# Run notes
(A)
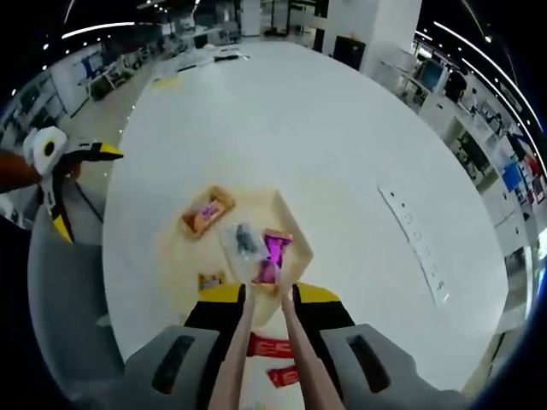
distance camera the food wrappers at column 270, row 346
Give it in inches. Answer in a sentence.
The depth is 7.2 in.
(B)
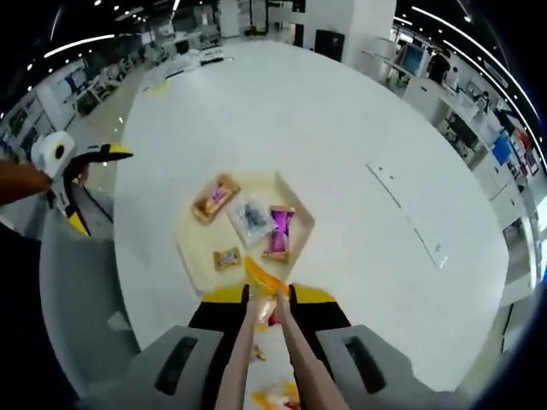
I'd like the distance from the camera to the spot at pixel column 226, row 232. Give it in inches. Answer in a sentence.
The depth is 11.2 in.
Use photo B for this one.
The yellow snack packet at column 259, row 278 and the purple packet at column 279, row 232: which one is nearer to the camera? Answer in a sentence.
That would be the yellow snack packet.
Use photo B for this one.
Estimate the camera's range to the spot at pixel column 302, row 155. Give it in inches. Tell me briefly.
14.9 in, roughly.
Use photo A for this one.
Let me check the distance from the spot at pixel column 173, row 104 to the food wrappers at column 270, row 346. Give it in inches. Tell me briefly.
27.2 in or so.
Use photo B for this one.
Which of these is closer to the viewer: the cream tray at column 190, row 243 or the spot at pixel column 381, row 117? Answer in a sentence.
I'd say the cream tray at column 190, row 243.
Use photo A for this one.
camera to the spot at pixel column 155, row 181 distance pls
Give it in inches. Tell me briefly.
12.6 in.
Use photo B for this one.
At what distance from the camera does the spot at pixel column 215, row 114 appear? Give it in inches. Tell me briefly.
Maybe 18.2 in.
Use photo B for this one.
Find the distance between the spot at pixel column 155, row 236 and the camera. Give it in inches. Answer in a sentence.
That's 11.2 in.
